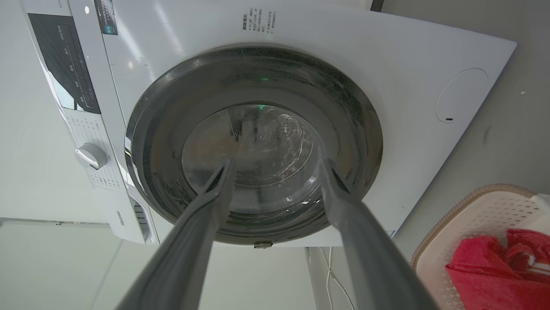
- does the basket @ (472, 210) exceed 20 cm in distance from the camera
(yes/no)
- yes
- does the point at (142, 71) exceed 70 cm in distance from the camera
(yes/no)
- no
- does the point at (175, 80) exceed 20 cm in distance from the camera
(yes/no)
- yes
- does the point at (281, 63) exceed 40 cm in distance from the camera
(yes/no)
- no
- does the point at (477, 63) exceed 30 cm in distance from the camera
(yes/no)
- yes
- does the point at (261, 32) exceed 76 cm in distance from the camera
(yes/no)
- no
